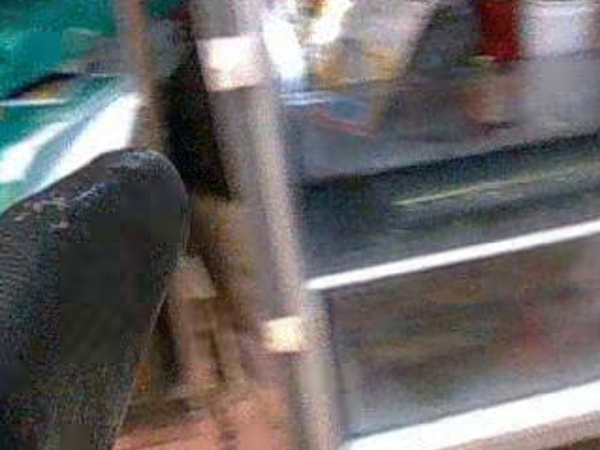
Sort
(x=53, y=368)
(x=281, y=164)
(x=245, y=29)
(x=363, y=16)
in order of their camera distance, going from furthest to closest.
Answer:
(x=363, y=16)
(x=281, y=164)
(x=245, y=29)
(x=53, y=368)

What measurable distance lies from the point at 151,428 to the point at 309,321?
0.429 meters

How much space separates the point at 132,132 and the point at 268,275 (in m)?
0.198

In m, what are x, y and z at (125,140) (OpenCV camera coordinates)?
(-0.152, -0.076, 0.680)

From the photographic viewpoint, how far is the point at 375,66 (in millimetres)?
640

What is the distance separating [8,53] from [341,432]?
0.477 meters

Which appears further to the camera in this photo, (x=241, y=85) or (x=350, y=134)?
(x=350, y=134)

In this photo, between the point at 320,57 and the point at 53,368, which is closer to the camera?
the point at 53,368

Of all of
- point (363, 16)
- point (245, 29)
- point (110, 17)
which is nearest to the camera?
point (245, 29)

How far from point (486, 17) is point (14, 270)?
625 millimetres

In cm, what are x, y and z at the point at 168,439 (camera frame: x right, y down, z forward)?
(-15.7, 25.8, 97.3)

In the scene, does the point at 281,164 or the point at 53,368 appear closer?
the point at 53,368

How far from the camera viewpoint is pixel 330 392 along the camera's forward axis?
720 millimetres

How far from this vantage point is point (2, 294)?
6.7 centimetres

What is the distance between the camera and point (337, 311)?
0.660 metres

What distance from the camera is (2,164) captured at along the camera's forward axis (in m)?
0.635

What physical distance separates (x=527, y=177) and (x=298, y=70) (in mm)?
236

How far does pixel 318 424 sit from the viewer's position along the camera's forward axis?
2.391 ft

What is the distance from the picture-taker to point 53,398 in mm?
69

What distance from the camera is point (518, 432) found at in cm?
79.7

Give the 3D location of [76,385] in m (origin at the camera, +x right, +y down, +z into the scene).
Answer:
(-0.020, 0.014, 0.074)

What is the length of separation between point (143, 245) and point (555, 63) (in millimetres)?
640

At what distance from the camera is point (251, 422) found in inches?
36.06
